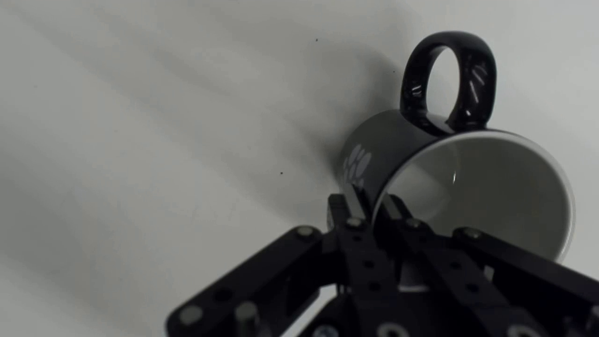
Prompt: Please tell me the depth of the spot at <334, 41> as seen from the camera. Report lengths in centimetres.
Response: About 23.5 centimetres

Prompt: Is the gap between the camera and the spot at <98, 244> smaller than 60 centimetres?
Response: Yes

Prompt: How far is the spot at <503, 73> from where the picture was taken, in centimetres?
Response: About 23.2 centimetres

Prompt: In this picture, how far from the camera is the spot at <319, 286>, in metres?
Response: About 0.125 metres

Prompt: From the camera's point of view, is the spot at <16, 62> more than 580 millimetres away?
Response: No

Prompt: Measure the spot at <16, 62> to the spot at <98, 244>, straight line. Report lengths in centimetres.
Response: About 15.5 centimetres

